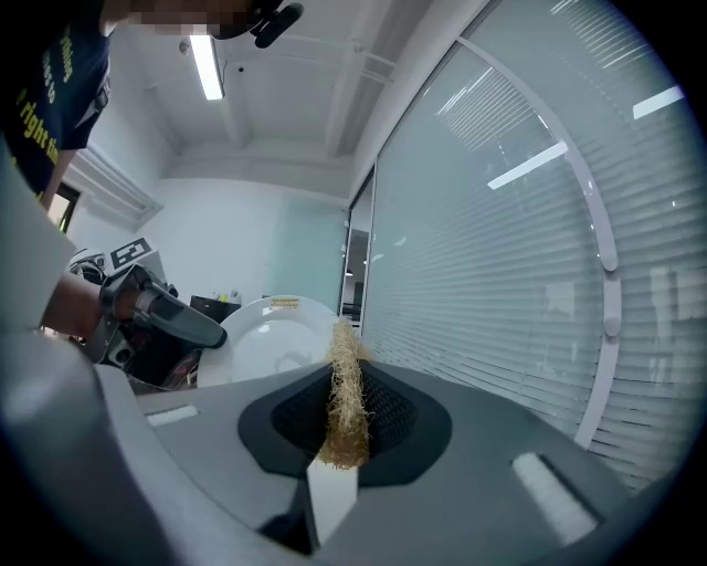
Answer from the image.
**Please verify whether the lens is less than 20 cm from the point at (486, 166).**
no

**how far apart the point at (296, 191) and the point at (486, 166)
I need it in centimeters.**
approx 220.9 cm

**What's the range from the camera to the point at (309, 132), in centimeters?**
204.7 cm.

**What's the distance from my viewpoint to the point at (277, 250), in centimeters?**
It's roughly 190.2 cm from the lens.

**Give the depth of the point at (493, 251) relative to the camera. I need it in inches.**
About 13.6 in from the camera.

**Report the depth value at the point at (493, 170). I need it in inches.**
13.2 in from the camera.

